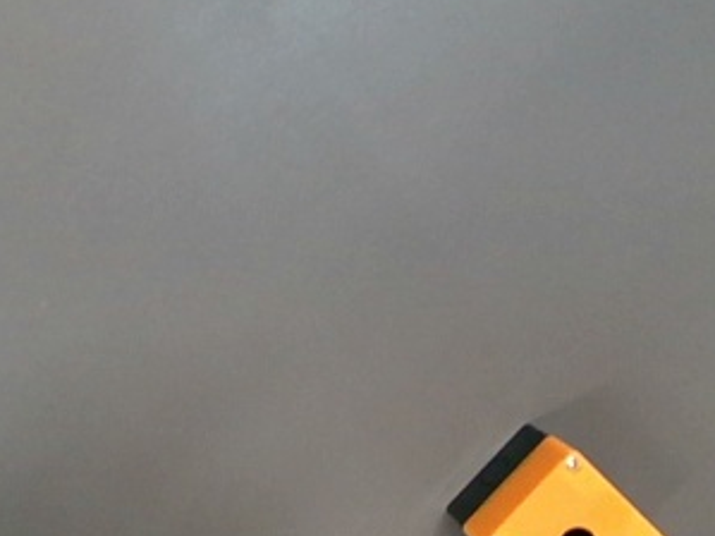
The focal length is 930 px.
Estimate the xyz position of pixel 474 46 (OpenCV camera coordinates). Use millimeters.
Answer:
(65, -125, 529)

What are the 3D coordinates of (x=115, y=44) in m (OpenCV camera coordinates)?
(-0.131, -0.122, 0.490)

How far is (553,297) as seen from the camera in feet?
1.801

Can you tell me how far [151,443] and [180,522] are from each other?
0.048 m

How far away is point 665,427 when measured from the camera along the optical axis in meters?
0.569

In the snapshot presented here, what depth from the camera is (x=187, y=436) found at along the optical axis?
1.686 ft

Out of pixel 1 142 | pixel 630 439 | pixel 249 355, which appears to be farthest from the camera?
pixel 630 439

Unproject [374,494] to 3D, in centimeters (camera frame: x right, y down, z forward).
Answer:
(0.8, 12.9, 53.7)

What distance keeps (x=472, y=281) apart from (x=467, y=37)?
0.138 m

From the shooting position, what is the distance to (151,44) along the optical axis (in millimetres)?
494

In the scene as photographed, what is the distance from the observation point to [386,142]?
0.524 metres

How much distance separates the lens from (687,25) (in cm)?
55.3

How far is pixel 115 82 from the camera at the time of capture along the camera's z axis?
0.492m

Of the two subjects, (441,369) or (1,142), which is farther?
(441,369)

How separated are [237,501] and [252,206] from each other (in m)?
0.166

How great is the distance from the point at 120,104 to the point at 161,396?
163 millimetres

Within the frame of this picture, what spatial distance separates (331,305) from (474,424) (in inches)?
4.31

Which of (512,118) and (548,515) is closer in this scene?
(548,515)

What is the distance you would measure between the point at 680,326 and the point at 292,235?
0.774 feet

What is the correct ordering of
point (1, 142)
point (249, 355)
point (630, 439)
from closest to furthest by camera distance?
point (1, 142) → point (249, 355) → point (630, 439)

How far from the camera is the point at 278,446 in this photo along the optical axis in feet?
1.721

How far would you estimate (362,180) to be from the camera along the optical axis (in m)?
0.523

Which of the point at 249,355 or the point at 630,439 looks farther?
the point at 630,439
